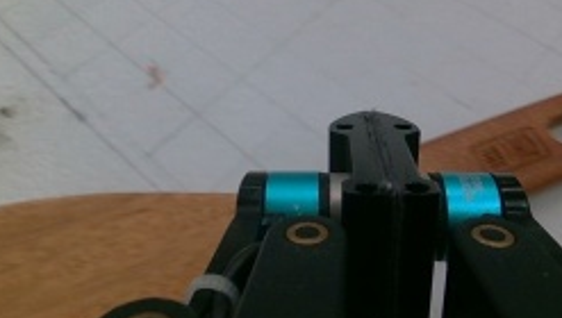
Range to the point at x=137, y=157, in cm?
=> 15.3 centimeters
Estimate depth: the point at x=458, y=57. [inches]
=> 6.4 inches
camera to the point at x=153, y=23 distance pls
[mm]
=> 182 millimeters
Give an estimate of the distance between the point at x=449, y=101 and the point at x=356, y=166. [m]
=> 0.090 meters
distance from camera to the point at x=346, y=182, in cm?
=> 7.3 centimeters
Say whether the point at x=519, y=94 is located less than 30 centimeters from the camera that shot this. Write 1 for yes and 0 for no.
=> 1
